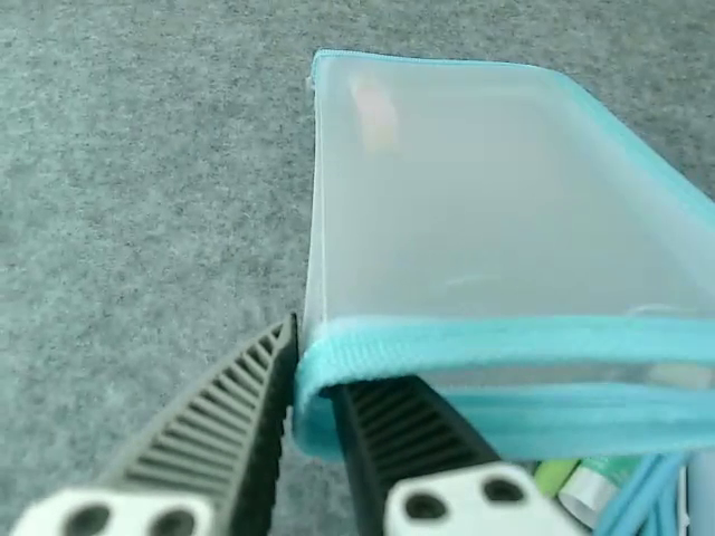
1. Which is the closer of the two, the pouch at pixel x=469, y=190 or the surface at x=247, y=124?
pouch at pixel x=469, y=190
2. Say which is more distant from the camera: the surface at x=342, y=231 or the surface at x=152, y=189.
surface at x=152, y=189
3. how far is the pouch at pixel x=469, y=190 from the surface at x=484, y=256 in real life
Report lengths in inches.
1.1
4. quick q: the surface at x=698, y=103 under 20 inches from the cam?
yes
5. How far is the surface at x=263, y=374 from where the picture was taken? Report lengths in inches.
4.1
